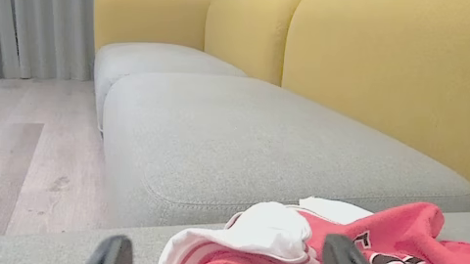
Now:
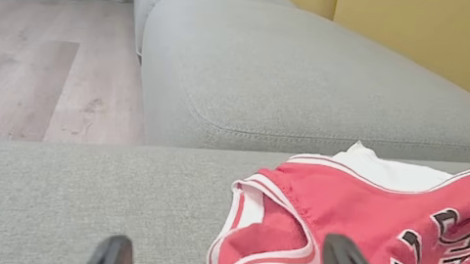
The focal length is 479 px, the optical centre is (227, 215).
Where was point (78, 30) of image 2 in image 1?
[42, 111]
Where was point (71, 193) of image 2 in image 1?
out of view
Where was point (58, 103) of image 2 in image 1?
[23, 184]
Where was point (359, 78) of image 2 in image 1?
[301, 142]
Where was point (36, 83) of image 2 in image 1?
[1, 167]
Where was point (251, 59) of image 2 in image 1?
[200, 133]
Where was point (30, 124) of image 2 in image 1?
out of view
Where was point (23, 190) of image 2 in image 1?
out of view
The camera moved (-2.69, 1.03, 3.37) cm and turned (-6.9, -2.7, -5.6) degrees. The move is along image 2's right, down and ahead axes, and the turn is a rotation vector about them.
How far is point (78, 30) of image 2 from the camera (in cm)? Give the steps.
Same point in image 1: (42, 111)
Lens distortion: small
Corrected for the turn = (42, 111) rotated by (6.9, 2.7, 5.6) degrees = (75, 34)
Parallax in y = 34 − 30 = 4 px, too small to triangulate
Estimated depth ≈ 234.7 cm
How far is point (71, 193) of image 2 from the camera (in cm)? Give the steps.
Same point in image 1: out of view, so can't triangulate
Estimated depth ≈ 30.8 cm
